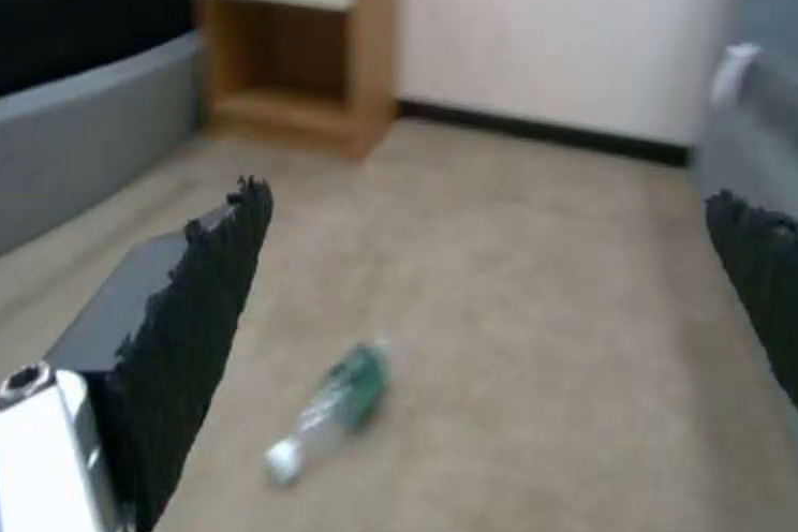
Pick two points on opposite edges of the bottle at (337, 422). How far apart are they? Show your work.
Actual size ≈ 6.2 cm
Endpoints: (310, 401), (353, 434)
Size in the image = √((353 - 310)² + (434 - 401)²) = 54 px
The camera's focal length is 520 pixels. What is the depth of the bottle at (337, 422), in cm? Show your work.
Depth = focal length · actual size / size in the image = 520 · 6.2 / 54 = 59.7 cm
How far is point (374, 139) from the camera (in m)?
1.349
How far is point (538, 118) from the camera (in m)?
1.438
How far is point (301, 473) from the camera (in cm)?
57.7
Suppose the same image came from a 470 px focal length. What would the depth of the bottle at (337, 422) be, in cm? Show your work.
Depth = focal length · actual size / size in the image = 470 · 6.2 / 54 = 54.0 cm
